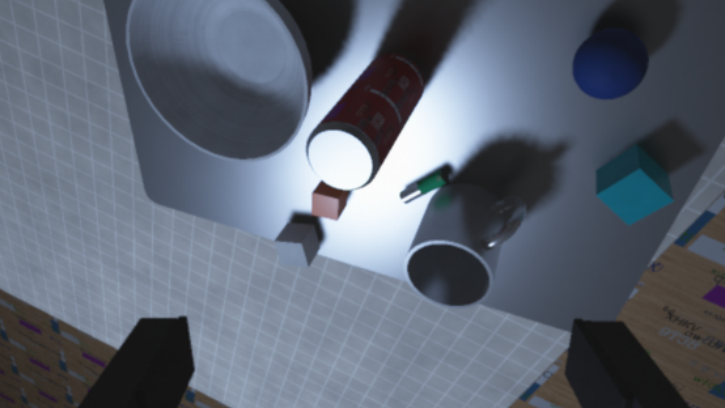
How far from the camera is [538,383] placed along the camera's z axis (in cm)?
172.8

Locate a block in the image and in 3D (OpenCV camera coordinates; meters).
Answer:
(634, 185), at (0.202, -0.014, 0.398)

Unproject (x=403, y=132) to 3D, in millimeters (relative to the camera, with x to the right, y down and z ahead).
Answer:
(37, -65, 480)

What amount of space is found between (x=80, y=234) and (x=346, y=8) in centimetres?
55.3

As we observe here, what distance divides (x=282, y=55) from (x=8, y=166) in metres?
0.49

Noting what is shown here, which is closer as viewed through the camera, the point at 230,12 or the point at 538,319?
the point at 230,12

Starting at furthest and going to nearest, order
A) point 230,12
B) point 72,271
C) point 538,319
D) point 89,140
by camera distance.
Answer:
point 72,271 > point 89,140 > point 538,319 > point 230,12

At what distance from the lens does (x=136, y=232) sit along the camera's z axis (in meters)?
0.71

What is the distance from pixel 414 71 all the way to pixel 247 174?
23.5 centimetres

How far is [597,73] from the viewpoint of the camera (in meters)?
0.35

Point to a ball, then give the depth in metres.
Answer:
(610, 64), 0.347 metres

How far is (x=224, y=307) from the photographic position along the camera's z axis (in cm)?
74.3

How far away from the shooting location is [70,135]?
2.098ft

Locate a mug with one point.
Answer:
(465,228)

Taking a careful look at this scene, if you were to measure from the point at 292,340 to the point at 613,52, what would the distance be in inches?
21.59

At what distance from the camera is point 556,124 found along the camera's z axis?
0.43 meters

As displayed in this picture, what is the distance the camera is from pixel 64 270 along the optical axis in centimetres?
83.2

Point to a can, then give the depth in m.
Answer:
(365,123), 0.346 m

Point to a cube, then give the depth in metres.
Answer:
(297, 245), 0.563 metres

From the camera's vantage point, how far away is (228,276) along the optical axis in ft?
2.29

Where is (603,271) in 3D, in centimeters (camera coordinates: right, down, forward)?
(22.4, 6.3, 49.6)

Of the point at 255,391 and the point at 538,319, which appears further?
the point at 255,391

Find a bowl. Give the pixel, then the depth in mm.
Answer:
(220, 62), 495 mm
